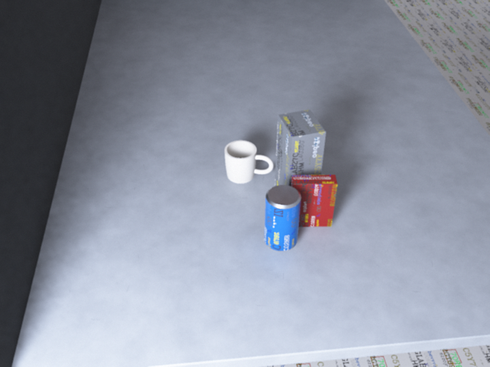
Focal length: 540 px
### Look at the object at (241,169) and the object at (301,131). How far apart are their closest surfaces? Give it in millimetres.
About 23 mm

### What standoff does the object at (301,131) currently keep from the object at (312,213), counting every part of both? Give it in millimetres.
About 19 mm

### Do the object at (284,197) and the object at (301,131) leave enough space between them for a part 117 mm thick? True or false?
False

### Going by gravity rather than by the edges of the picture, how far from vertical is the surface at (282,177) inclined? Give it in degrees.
About 0 deg

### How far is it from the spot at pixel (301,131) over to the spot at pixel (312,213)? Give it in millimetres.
About 169 mm

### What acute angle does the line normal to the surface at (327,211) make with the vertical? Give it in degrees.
About 90 deg

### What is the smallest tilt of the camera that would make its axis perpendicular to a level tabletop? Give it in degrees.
About 50 deg

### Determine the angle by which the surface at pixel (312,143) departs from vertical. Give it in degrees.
About 0 deg

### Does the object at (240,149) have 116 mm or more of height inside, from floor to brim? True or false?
False

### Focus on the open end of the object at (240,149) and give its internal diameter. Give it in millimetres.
About 62 mm

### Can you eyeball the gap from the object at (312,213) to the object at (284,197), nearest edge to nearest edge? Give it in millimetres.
About 10 mm

